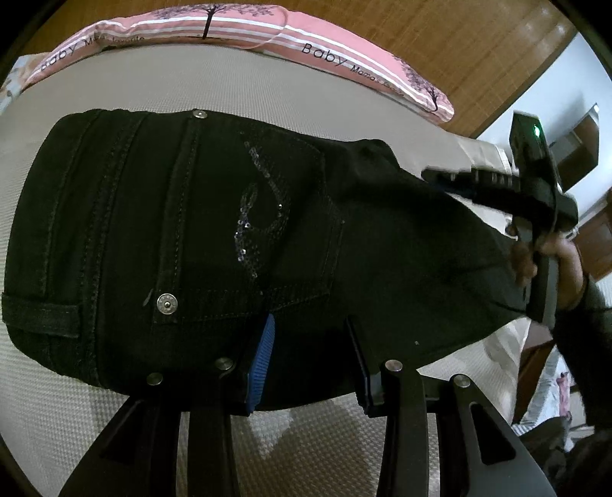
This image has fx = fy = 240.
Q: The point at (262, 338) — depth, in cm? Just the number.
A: 9.4
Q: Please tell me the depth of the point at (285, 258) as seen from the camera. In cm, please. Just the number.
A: 14.0
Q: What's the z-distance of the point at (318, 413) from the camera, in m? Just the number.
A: 0.118
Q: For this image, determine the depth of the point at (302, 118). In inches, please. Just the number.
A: 9.9
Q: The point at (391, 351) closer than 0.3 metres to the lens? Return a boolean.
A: True
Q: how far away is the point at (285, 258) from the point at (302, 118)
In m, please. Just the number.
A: 0.205
